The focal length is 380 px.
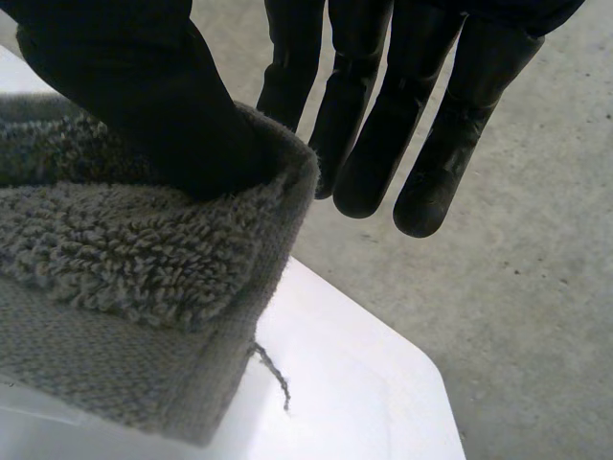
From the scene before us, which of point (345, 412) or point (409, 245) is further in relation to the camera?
point (409, 245)

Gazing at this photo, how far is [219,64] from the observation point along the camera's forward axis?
2.033 feet

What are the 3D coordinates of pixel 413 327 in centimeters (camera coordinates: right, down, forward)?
(19.7, 18.0, 67.4)

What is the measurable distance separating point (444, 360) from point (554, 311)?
198 mm

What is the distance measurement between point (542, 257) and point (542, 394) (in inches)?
9.99

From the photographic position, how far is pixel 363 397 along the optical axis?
0.44m

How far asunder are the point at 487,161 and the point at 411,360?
340mm

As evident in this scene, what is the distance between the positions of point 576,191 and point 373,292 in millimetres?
355

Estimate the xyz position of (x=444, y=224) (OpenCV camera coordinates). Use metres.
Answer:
(0.234, -0.004, 0.622)

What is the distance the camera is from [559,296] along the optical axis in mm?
615

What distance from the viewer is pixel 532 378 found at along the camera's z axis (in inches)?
25.79

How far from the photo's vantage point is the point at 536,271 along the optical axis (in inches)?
24.14

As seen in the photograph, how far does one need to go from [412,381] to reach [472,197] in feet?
0.99

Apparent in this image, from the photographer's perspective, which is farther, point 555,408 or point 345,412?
point 555,408

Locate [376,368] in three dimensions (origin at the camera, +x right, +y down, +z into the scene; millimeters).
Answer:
(102, 196, 522)

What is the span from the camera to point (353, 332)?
575 mm

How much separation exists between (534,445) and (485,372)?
0.17 m

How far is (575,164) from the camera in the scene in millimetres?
566

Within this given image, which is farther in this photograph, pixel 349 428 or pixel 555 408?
pixel 555 408

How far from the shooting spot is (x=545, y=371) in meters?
0.65

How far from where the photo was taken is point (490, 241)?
0.62 meters
